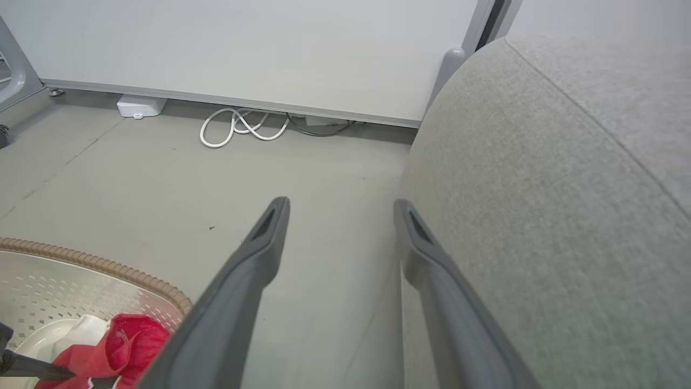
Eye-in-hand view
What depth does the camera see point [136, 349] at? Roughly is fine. about 23 centimetres
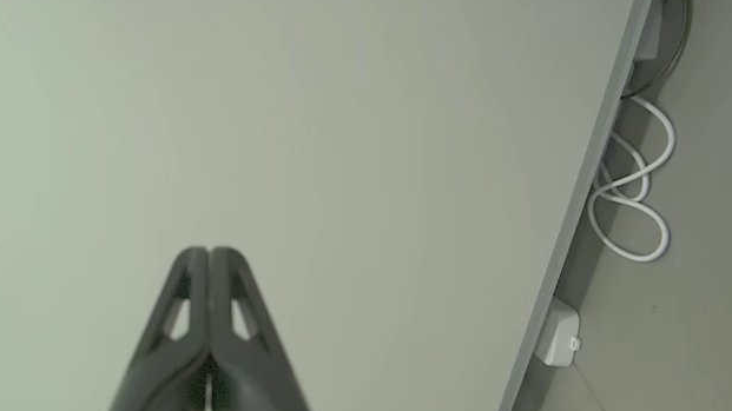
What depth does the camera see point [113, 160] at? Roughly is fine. about 70 centimetres
